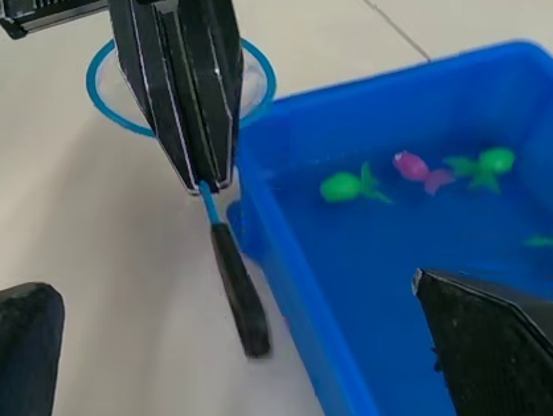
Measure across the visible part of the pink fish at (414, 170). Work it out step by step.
Physical size ≈ 3.3 cm
Edge pixels: (393, 161), (444, 184)
Size in the image = sqrt((444 - 393)^2 + (184 - 161)^2) = 56 px
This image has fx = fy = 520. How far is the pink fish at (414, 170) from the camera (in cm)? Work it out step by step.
Distance from the camera = focal length * physical size / size in the image = 520 * 3.3 / 56 = 30.6 cm
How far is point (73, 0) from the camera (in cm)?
18.5
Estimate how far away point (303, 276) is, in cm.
21.2
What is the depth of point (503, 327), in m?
0.072
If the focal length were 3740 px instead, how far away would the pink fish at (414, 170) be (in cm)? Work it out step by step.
Distance from the camera = focal length * physical size / size in the image = 3740 * 3.3 / 56 = 220.4 cm
